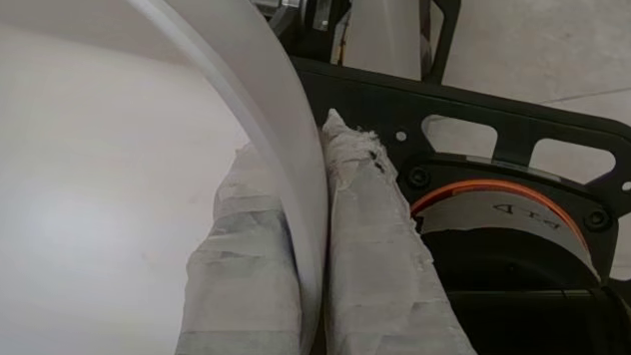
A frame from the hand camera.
Prompt: If you measured straight from the spot at pixel [572, 16] to the spot at pixel [598, 97] with a ruler, what would you get? No need to be exact.
Response: approx. 14 cm

Prompt: Let me know the depth of the spot at pixel [598, 97]. No need to be exact.
Response: approx. 109 cm

Prompt: Does the gap between the lens and the spot at pixel [572, 16] exceed 50 cm? True or false?
Response: true

Prompt: From the camera's point of view, is the spot at pixel [553, 58] more than 50 cm away? True or false?
Response: true

Prompt: please estimate depth for the spot at pixel [565, 51]
No need to be exact.
Response: approx. 107 cm

Prompt: What is the true 3D distance from the spot at pixel [565, 51] to the spot at pixel [553, 58]? No need to be exact.
Response: approx. 2 cm

